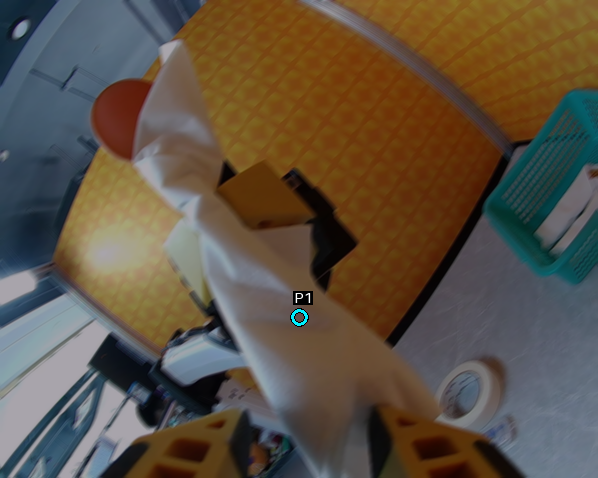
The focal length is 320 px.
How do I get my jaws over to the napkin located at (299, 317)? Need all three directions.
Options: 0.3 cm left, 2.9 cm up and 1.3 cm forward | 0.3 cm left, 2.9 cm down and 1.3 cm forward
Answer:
0.3 cm left, 2.9 cm up and 1.3 cm forward
